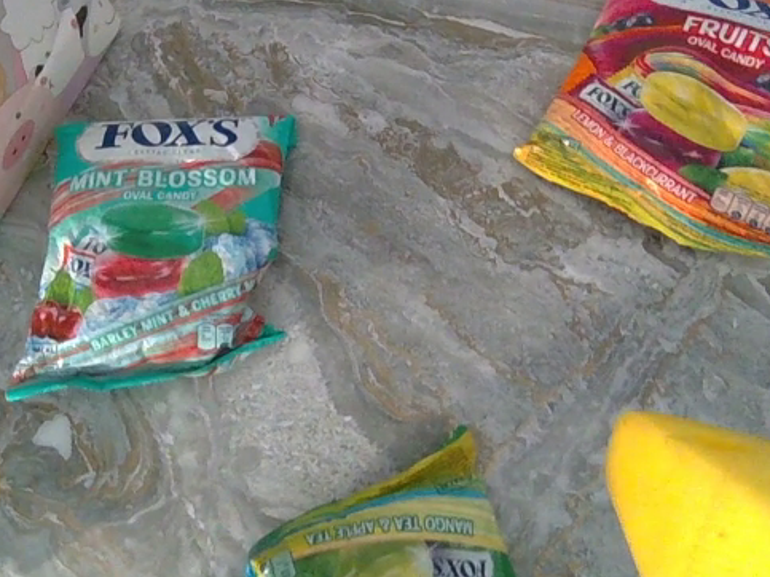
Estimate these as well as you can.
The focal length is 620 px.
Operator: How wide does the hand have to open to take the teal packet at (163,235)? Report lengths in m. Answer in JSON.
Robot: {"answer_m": 0.11}
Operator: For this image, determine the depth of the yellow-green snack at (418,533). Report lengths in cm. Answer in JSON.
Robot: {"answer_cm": 24}
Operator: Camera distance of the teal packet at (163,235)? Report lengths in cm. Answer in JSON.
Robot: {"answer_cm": 30}
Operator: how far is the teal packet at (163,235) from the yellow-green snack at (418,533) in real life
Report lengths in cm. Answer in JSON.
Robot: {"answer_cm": 17}
